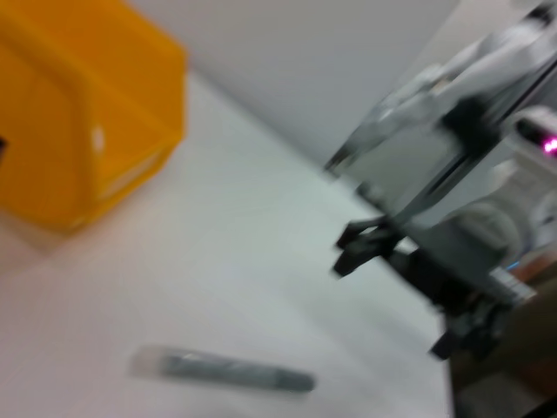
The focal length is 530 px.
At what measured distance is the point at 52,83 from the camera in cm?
28.9

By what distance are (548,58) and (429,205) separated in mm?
643

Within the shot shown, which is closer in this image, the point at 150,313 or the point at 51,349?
the point at 51,349

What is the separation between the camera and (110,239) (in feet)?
1.257

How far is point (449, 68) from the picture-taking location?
195.3 centimetres

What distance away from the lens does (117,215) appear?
40.9 centimetres

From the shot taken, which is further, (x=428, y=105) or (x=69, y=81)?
(x=428, y=105)

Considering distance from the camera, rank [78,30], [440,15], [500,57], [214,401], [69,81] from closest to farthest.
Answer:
[69,81]
[214,401]
[78,30]
[440,15]
[500,57]

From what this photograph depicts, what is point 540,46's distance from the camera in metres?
1.680

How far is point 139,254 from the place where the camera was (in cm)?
38.9

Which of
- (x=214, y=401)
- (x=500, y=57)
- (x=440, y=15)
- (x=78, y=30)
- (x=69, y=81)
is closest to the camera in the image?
(x=69, y=81)

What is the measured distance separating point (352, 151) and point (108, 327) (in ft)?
5.710

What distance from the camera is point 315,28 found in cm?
72.6

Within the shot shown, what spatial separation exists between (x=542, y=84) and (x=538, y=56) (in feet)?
0.573

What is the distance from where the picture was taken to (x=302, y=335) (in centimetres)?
43.4

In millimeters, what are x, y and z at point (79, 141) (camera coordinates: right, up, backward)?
(-109, 39, -300)

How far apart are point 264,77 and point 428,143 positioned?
6.468 ft

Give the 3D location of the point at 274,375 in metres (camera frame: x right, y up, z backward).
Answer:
(0.001, -0.113, -0.365)

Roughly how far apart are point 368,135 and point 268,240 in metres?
1.485

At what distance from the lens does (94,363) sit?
29.4cm

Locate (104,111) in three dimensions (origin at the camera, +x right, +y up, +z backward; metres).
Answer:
(-0.134, 0.080, -0.427)

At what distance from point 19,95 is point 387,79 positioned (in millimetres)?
538

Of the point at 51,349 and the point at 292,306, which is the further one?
the point at 292,306
